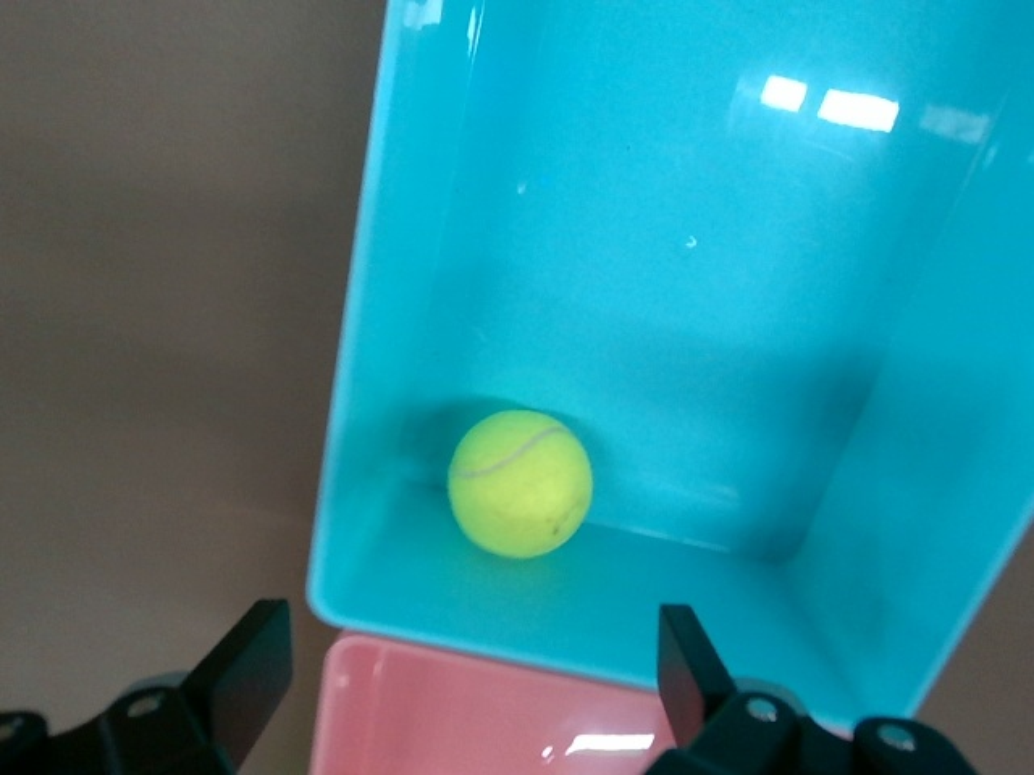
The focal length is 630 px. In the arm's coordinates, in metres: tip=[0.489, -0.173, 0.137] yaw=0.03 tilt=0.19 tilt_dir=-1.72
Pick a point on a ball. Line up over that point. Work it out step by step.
Ball: pixel (517, 481)
Going straight down, the gripper lands at: (502, 450)
Error right in the image ≈ 0.007 m
Error up in the image ≈ -0.013 m
Image right, in the arm's axes = (cos(yaw), sin(yaw)) = (cos(0.03), sin(0.03)) = (1.000, 0.030)
Image up, in the arm's axes = (-sin(yaw), cos(yaw)) = (-0.030, 1.000)
Move = error right × image right + error up × image up = 0.007 × (1.000, 0.030) + (-0.013) × (-0.030, 1.000) = (0.007, -0.013) m
Goal = tip + move = (0.489, -0.173) + (0.007, -0.013) = (0.496, -0.186) m
Length of the move = √(0.007² + (-0.013)²) = 0.015 m
Lined up to begin with (within 0.02 m)? 0.015 < 0.02, so yes
